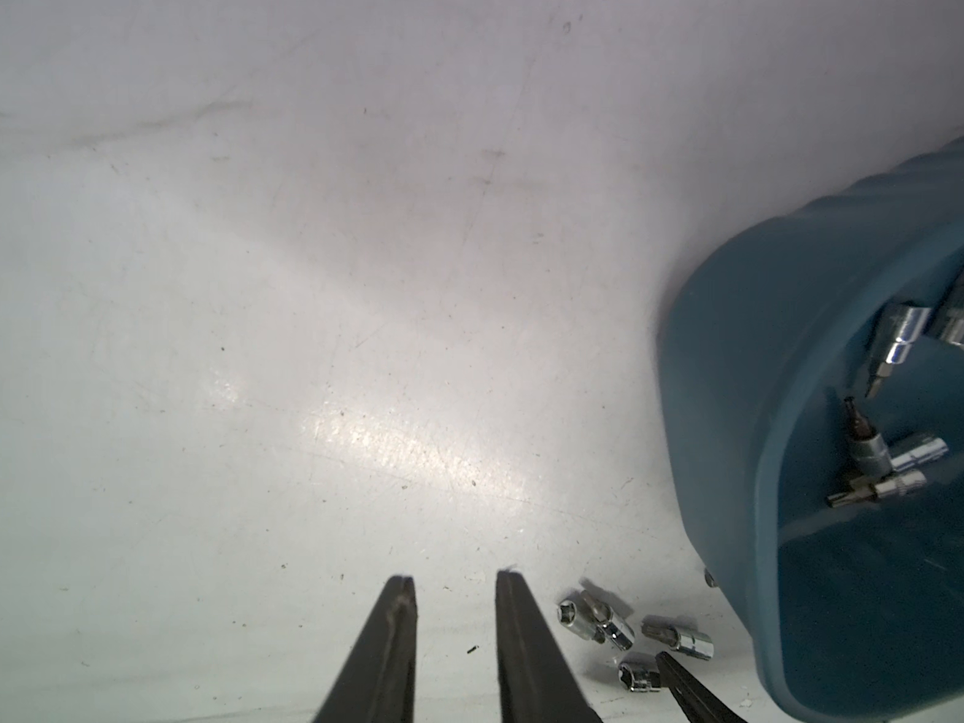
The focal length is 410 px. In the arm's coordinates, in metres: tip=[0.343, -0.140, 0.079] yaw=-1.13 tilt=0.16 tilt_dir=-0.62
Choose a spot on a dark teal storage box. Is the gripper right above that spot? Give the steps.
Dark teal storage box: at (872, 593)
Going straight down, the gripper lands at: (407, 428)
Error right in the picture ≈ 0.174 m
Error up in the picture ≈ -0.059 m
Picture right, in the arm's axes = (cos(yaw), sin(yaw)) = (cos(-1.13), sin(-1.13)) = (0.427, -0.904)
Picture up, in the arm's axes = (-sin(yaw), cos(yaw)) = (0.904, 0.427)
Move = error right × picture right + error up × picture up = 0.174 × (0.427, -0.904) + (-0.059) × (0.904, 0.427) = (0.021, -0.182) m
Target = tip + move = (0.343, -0.140) + (0.021, -0.182) = (0.364, -0.322) m
Distance to move = √(0.021² + (-0.182)²) = 0.183 m
Lined up (within 0.02 m)? 0.183 ≥ 0.02, so no
